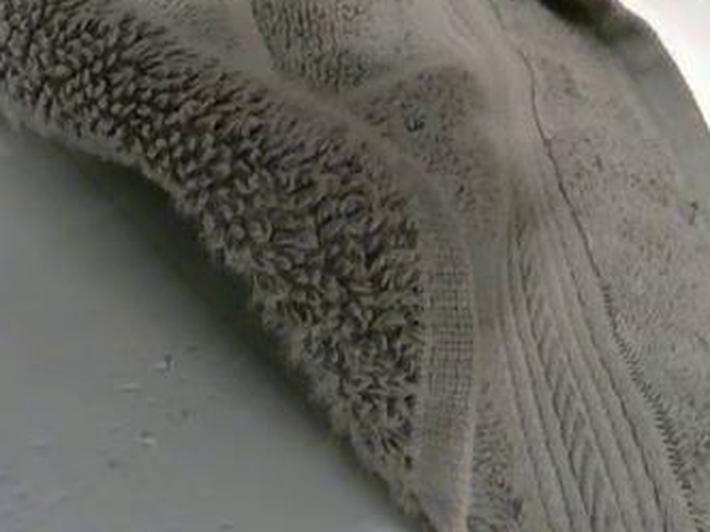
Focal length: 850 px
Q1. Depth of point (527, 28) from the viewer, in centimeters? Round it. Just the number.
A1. 26

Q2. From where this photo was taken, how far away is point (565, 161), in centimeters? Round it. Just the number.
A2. 21

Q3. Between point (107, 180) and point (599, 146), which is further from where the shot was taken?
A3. point (599, 146)

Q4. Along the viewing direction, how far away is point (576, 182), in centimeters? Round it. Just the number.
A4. 21

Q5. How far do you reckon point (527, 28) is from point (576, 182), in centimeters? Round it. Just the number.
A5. 7

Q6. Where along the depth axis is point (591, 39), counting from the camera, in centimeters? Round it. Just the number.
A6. 28

